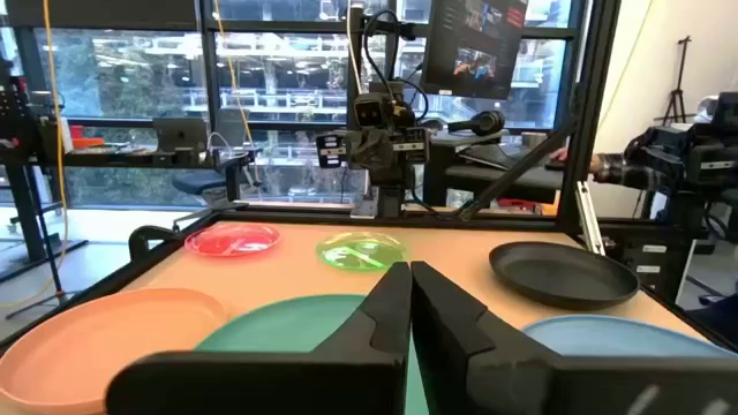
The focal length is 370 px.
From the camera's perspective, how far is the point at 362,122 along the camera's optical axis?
22.99 inches

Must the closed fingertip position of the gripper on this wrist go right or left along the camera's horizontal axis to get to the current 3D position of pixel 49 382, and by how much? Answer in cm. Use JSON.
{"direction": "left", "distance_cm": 29.5}

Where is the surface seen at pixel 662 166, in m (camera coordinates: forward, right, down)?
(0.775, 0.609, -0.094)

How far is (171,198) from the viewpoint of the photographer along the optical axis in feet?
10.087

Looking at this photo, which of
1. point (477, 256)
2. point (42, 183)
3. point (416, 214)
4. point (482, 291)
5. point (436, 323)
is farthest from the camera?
point (42, 183)

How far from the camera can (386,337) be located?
0.062m

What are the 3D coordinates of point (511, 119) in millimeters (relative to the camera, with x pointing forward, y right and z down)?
(3121, 1166, -771)

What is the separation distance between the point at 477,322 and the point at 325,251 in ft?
1.836

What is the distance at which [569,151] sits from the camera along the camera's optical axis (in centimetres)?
73.0

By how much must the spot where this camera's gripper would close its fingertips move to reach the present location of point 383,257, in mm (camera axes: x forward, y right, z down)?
(492, 8, 56)

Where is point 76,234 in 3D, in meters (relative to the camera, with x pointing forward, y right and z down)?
(2.582, -2.067, 0.163)

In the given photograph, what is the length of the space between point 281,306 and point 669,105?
317.9cm

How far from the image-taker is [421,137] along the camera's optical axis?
0.589 metres

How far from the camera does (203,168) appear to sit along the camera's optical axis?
188.9cm

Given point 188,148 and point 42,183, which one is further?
point 42,183

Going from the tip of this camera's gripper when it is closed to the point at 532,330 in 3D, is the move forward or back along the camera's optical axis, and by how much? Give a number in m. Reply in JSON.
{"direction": "forward", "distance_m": 0.311}

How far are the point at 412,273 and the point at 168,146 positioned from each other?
2.072m

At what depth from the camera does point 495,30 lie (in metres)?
1.222

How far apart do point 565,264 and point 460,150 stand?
0.582 meters

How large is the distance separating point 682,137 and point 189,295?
0.938 m

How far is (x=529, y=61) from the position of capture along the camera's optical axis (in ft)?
9.861

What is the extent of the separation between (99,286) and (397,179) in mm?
512

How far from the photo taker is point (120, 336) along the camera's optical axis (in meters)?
0.390

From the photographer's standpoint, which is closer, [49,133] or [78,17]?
[49,133]

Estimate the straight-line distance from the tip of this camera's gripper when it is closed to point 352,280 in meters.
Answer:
0.430

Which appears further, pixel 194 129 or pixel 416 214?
pixel 194 129

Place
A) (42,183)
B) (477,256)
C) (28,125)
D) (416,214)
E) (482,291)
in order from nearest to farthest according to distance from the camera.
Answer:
(482,291) → (477,256) → (416,214) → (28,125) → (42,183)
